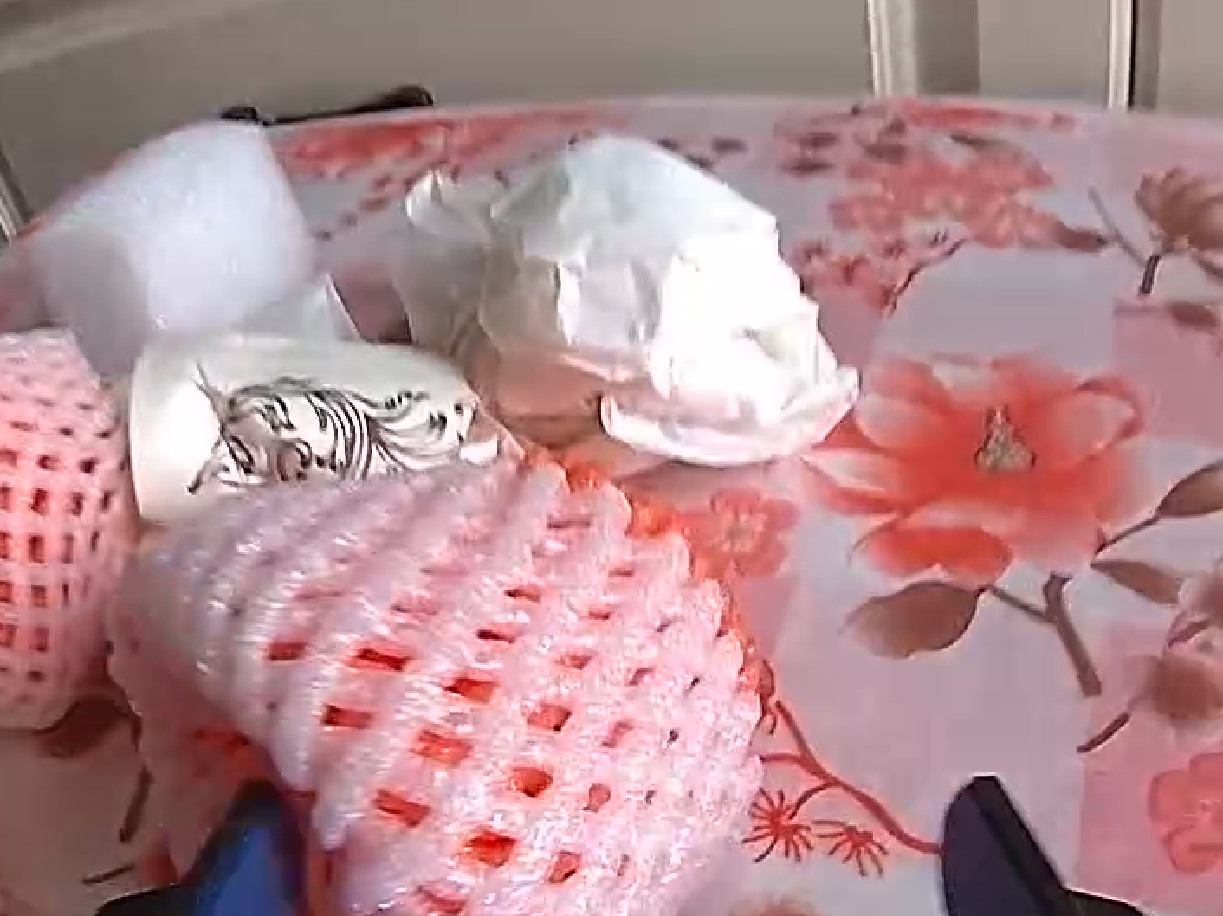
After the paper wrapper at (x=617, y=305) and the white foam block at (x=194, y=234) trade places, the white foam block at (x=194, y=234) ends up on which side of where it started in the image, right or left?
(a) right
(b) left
(a)
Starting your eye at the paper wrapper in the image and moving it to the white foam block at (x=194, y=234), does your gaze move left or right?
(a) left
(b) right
(a)
